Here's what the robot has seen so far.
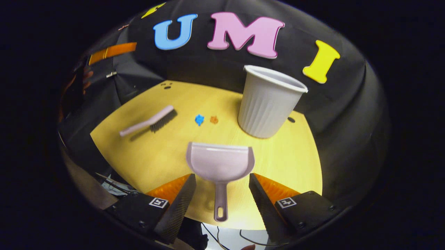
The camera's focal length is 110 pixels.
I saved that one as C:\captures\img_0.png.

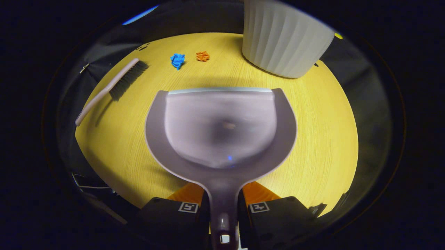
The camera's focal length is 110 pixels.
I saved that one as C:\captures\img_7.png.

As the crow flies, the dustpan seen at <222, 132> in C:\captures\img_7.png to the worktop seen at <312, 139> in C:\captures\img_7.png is 0.16 meters.
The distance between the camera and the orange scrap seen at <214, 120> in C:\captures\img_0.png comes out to 0.43 meters.
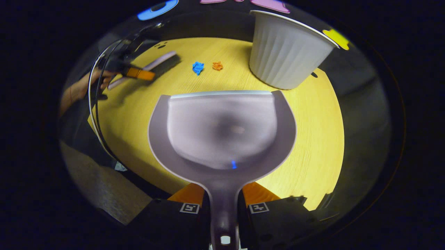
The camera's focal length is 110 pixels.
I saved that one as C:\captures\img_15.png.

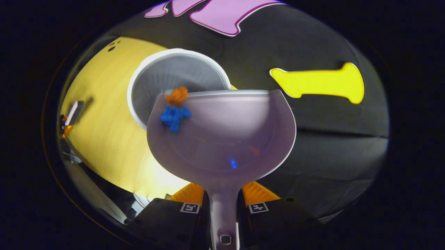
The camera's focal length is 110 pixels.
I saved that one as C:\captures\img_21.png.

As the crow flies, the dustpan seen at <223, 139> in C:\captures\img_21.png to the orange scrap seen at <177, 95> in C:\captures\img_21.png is 0.11 meters.
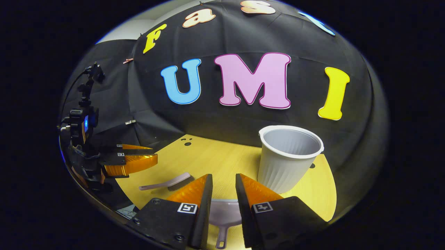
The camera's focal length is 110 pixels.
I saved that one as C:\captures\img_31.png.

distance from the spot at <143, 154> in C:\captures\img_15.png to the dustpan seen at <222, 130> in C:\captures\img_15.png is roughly 0.21 meters
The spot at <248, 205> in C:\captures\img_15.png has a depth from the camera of 0.07 meters.
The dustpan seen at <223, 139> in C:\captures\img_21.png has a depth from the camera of 0.17 meters.
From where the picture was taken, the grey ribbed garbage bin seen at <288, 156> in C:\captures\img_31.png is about 0.23 meters away.
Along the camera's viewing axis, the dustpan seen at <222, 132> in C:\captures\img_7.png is 0.16 meters out.
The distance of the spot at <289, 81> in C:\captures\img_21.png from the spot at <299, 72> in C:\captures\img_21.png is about 0.05 meters.
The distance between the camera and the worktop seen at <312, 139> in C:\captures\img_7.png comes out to 0.15 meters.
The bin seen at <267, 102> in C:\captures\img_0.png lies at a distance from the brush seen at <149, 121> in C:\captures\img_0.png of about 0.38 meters.
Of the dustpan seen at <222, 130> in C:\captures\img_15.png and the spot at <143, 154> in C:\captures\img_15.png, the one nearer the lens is the dustpan seen at <222, 130> in C:\captures\img_15.png.
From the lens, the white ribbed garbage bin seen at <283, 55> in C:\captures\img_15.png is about 0.14 meters away.
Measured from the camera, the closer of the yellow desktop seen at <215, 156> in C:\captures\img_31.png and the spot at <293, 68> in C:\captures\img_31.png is the spot at <293, 68> in C:\captures\img_31.png.
